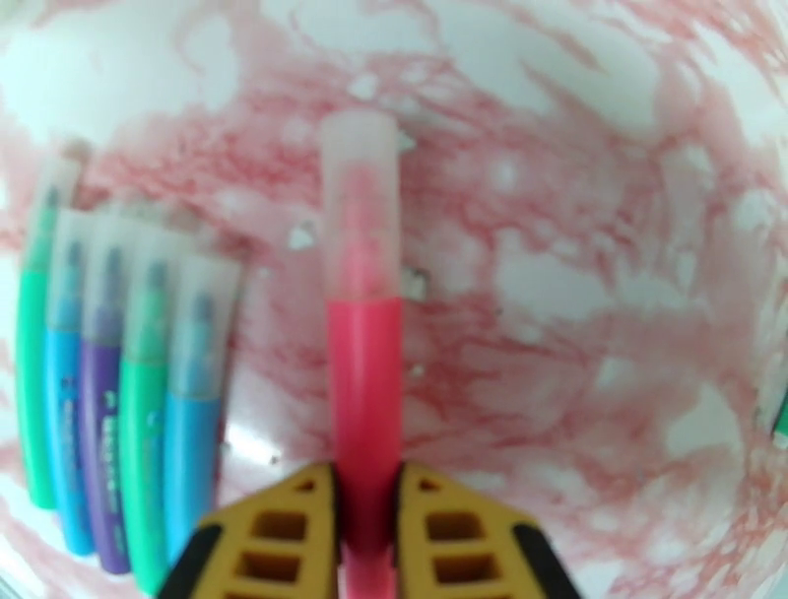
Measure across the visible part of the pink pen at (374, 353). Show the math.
Real span ~ 1.4 cm
Edge pixels: (329, 355), (401, 353)
Span in the image = sqrt((401 - 329)**2 + (355 - 353)**2) = 72 px
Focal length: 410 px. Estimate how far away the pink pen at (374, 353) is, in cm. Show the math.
Distance from the camera = focal length * real span / span in the image = 410 * 1.4 / 72 = 8.0 cm
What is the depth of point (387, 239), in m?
0.078
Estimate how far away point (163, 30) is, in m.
0.102
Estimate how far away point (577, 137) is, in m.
0.105
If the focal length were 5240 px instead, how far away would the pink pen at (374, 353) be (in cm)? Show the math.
Distance from the camera = focal length * real span / span in the image = 5240 * 1.4 / 72 = 101.9 cm
